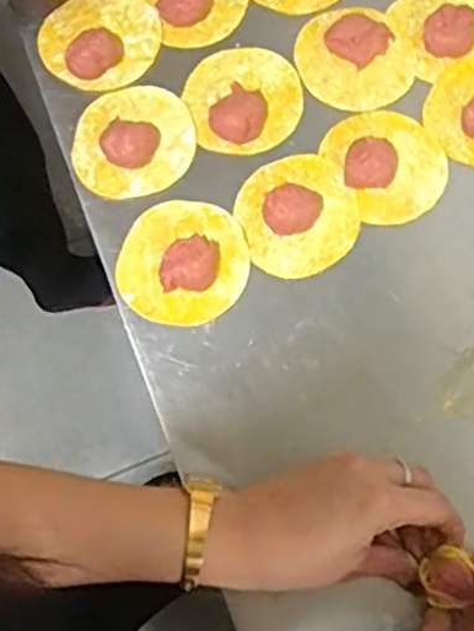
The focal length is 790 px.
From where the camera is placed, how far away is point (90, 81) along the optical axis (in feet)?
1.815

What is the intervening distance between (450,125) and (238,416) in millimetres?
243

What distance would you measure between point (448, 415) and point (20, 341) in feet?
3.201

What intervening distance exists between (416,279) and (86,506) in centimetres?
25.5

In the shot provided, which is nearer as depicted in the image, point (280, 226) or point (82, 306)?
point (280, 226)

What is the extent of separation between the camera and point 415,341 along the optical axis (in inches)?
19.64

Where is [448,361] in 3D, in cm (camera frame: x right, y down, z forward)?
(13.3, 2.9, 49.4)

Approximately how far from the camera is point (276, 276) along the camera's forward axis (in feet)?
1.688

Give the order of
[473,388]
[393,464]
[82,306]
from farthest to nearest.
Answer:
[82,306] > [473,388] > [393,464]

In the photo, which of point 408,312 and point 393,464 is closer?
point 393,464

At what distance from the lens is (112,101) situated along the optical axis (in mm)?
544

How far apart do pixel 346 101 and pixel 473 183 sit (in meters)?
0.105

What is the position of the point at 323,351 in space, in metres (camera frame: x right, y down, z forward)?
(0.055, 0.023, 0.502)

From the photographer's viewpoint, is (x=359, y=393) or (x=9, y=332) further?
(x=9, y=332)

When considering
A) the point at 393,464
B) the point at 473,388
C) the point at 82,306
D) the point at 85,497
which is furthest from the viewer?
the point at 82,306

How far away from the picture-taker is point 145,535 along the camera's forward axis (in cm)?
38.5

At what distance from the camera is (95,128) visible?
54.4 cm

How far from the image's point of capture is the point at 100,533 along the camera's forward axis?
36.9 cm

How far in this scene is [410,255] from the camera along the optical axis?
515mm

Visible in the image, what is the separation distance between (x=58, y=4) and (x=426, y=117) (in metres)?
0.280

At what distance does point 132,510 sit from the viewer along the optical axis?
0.387 metres

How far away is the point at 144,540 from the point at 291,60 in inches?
13.43

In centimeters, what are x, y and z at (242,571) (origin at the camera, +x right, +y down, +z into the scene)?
(0.3, 12.8, 40.8)
